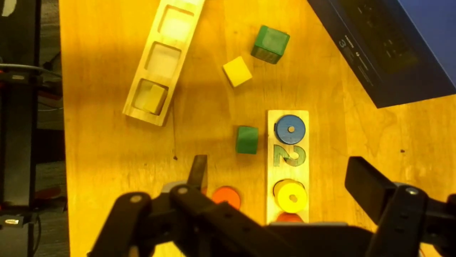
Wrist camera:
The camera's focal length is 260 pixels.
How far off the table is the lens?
about 34.3 cm
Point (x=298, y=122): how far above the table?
about 2.0 cm
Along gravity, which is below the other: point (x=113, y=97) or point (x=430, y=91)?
point (x=113, y=97)
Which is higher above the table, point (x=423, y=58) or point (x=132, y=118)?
point (x=423, y=58)
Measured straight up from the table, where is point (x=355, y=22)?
about 5.6 cm
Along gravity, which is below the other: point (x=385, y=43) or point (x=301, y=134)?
point (x=301, y=134)
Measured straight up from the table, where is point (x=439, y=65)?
about 11.8 cm
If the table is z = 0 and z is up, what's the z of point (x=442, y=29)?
about 11.6 cm
